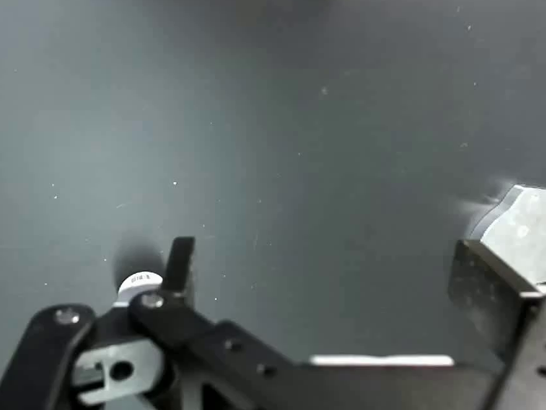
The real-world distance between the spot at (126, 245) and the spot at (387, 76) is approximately 349 mm.
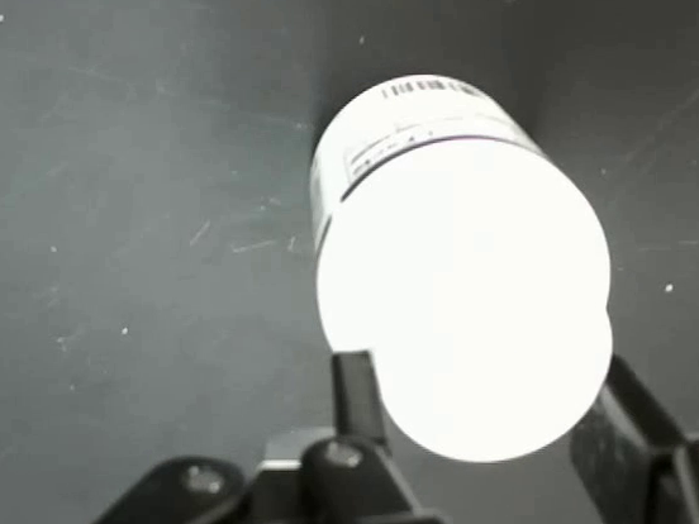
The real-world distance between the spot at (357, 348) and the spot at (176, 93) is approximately 104 mm.
